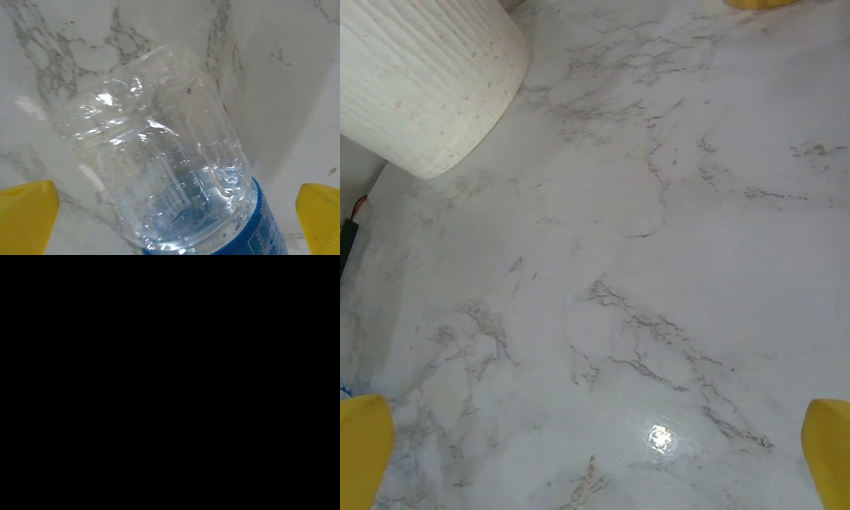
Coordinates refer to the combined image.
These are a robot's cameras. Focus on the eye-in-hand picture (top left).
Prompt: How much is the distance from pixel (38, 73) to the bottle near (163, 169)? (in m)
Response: I'd say 0.086 m.

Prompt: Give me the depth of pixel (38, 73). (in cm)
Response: Estimated at 12.2 cm.

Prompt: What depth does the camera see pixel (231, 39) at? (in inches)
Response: The depth is 5.2 in.

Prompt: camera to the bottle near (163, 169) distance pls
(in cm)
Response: Roughly 14.4 cm from the viewpoint.

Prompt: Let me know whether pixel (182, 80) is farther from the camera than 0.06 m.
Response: Yes.

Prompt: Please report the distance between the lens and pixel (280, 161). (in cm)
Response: I'd estimate 15.6 cm.

